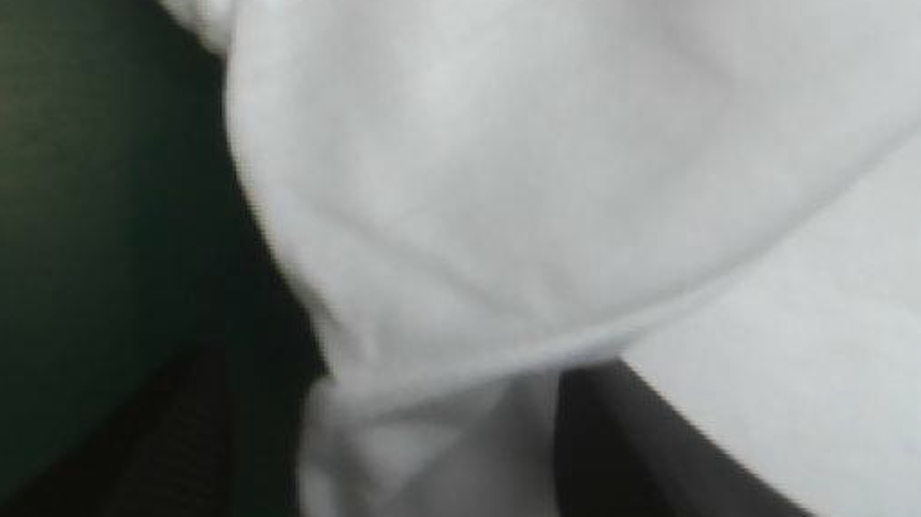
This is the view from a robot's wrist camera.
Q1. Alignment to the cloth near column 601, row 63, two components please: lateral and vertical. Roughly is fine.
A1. For a straight-on approach to the cloth near column 601, row 63, shift the end effector 2 centimetres right and 5 centimetres up.

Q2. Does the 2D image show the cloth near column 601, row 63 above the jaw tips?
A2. Yes.

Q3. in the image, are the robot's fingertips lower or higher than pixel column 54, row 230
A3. The robot's fingertips are lower in the image.

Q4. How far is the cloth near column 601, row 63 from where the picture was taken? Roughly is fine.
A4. The cloth near column 601, row 63 lies at roughly 10 centimetres from the camera.

